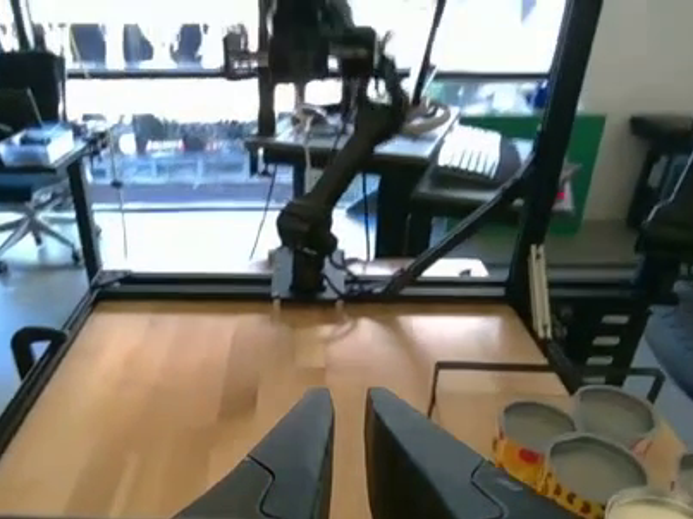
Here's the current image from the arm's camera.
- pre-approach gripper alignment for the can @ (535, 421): Right: 181 mm / down: 174 mm
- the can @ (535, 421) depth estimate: 440 mm
